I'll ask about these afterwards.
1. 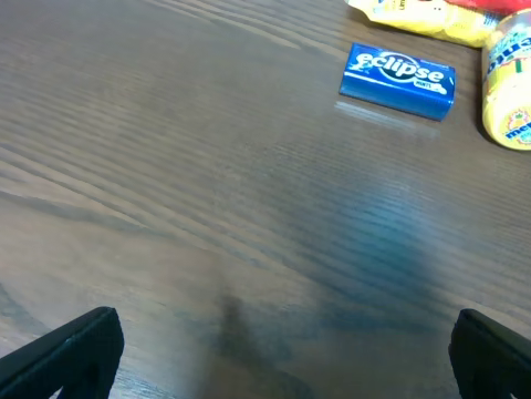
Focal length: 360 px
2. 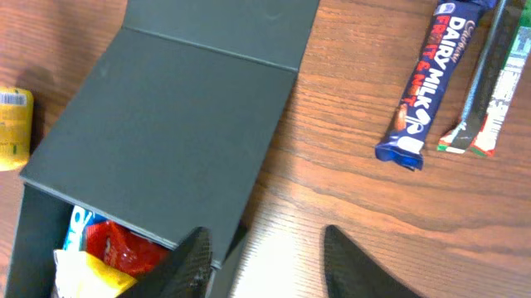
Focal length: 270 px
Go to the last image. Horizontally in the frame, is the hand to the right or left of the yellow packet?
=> Right
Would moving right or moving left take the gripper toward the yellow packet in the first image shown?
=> Right
